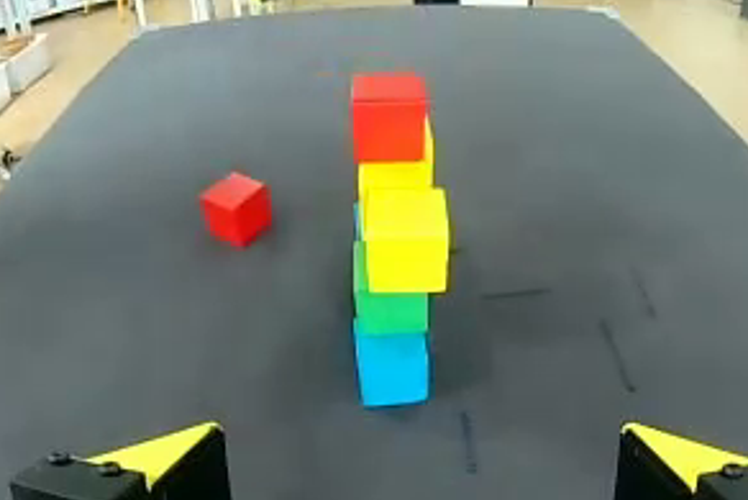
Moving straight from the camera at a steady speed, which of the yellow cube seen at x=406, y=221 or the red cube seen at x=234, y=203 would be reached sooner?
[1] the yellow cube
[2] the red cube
[1] the yellow cube
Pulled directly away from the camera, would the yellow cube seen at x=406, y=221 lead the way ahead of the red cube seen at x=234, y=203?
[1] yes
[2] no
[2] no
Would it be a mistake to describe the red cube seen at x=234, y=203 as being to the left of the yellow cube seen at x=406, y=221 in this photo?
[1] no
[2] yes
[1] no
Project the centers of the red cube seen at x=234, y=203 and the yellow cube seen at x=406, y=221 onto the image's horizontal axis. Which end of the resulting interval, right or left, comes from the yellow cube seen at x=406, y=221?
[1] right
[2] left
[1] right
